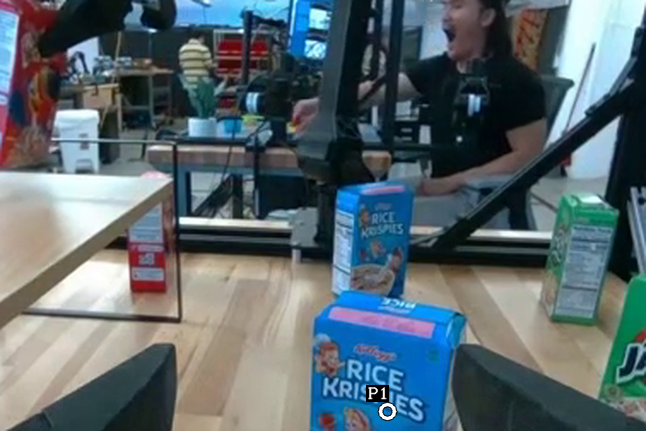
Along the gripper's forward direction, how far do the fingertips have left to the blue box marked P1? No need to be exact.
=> 153 millimetres
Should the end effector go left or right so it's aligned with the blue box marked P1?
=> right
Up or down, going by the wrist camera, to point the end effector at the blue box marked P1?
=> down
